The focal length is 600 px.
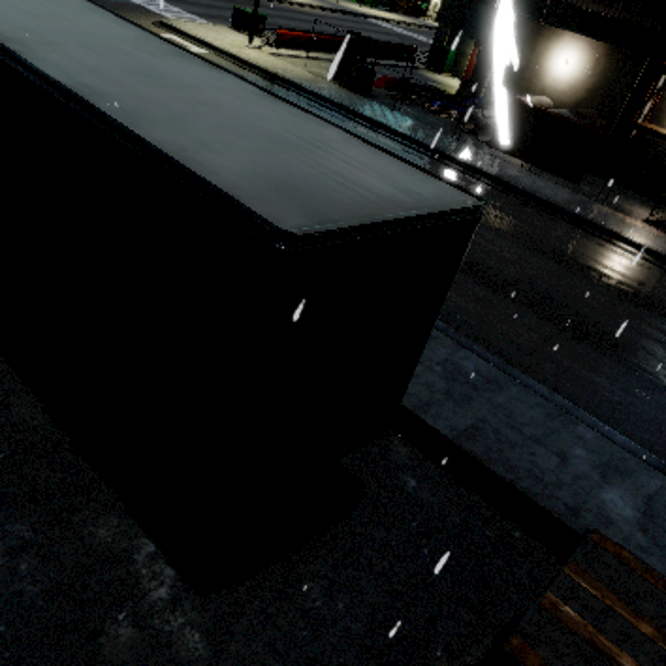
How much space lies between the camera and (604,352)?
1303 cm

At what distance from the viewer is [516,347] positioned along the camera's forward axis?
12.2 metres

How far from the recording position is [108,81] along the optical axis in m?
6.11

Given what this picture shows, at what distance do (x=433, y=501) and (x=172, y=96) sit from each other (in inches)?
231

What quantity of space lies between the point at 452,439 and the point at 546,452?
4.96ft

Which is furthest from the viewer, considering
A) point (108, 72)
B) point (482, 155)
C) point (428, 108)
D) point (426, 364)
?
point (428, 108)

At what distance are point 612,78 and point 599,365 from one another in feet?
73.6

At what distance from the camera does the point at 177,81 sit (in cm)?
683

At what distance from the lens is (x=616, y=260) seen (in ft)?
61.0

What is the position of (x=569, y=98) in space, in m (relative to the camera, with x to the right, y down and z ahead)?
(11.38, -11.19, 31.02)

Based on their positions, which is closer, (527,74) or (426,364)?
(426,364)

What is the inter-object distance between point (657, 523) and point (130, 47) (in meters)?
9.25

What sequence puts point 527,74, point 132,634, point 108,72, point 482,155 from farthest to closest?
point 527,74, point 482,155, point 108,72, point 132,634

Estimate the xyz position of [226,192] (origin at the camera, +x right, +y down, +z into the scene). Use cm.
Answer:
(-76, -98, 437)

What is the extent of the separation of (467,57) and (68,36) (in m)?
39.5

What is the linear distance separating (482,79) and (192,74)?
2945 centimetres

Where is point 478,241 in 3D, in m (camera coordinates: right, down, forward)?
(3.93, -2.40, 16.86)

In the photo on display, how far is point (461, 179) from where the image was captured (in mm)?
21829

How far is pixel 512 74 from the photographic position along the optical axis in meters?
32.5

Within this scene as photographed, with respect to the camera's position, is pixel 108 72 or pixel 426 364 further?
pixel 426 364

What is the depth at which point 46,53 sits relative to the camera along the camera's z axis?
253 inches

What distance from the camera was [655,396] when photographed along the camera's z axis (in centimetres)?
1198
